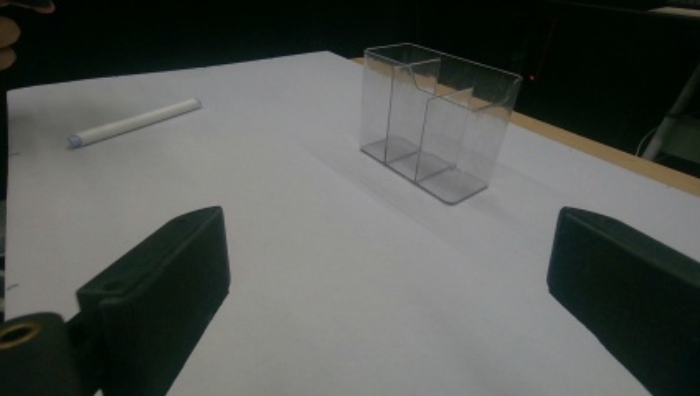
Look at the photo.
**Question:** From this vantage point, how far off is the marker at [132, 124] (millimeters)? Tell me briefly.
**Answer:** 390 millimetres.

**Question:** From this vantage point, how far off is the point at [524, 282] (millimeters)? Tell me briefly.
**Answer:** 238 millimetres.

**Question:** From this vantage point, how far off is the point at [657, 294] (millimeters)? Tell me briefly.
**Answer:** 65 millimetres.

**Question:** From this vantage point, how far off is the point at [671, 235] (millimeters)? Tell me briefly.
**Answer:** 288 millimetres.

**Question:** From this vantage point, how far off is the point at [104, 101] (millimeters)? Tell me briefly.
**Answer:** 455 millimetres.

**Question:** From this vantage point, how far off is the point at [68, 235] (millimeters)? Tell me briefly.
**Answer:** 250 millimetres.

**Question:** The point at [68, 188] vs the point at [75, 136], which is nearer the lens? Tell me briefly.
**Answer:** The point at [68, 188] sits closer.

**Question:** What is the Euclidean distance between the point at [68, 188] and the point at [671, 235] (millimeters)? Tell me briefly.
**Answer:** I get 494 millimetres.

